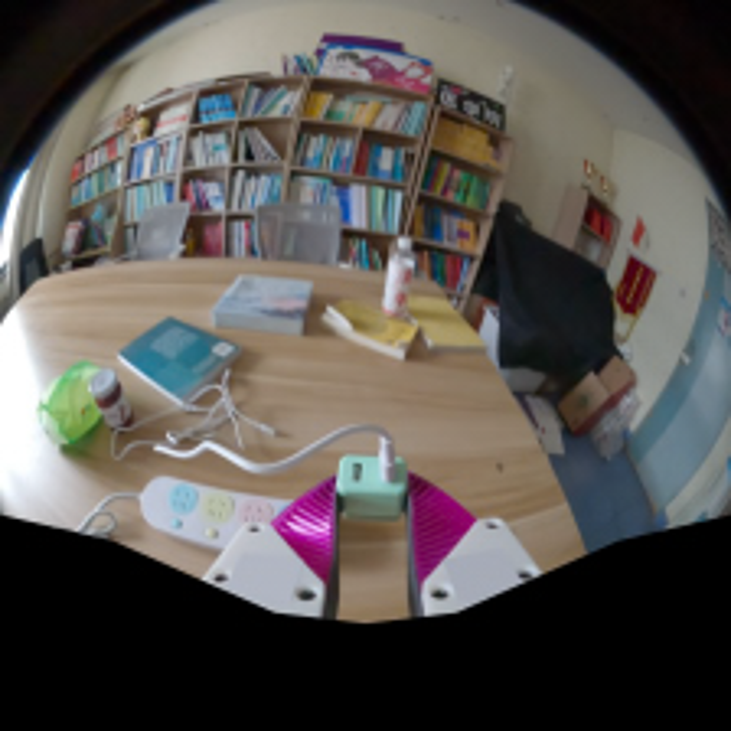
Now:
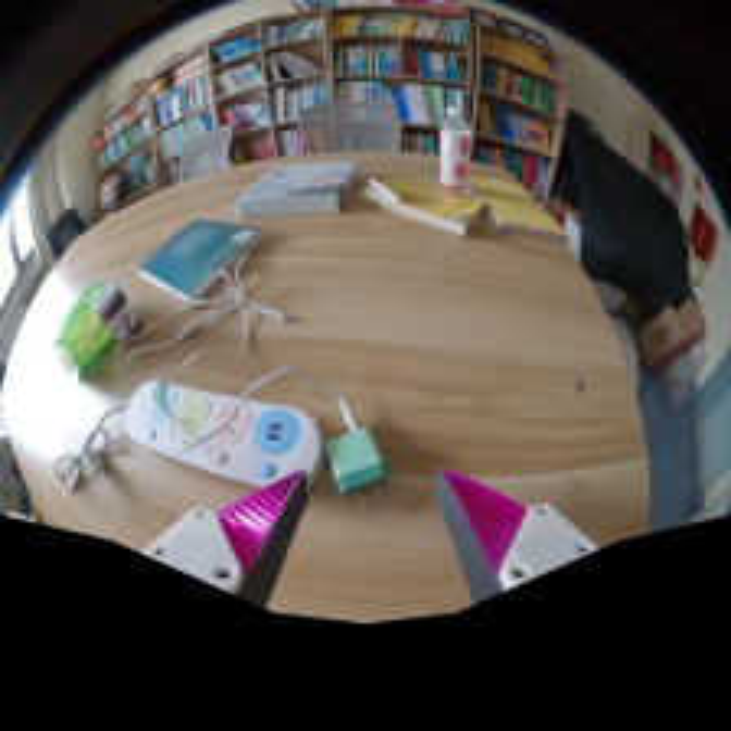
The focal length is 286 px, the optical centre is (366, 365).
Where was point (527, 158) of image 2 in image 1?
[452, 258]
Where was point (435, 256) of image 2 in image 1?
[383, 379]
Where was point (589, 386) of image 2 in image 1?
[507, 465]
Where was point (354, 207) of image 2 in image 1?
[313, 330]
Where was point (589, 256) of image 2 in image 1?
[506, 347]
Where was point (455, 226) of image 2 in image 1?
[396, 352]
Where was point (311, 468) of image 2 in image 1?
hidden
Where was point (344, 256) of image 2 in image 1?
[312, 379]
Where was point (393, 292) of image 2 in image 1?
[355, 411]
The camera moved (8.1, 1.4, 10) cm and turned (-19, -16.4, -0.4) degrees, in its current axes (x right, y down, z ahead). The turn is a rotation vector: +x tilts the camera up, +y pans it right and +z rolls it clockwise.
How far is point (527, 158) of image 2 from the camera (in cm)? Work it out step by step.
Match in image 1: (452, 258)
Lens distortion: too large to triangulate
Depth by eye ≈ 123.1 cm
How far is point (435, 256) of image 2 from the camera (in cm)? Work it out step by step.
Match in image 1: (383, 379)
Lens distortion: too large to triangulate
Depth by eye ≈ 38.5 cm
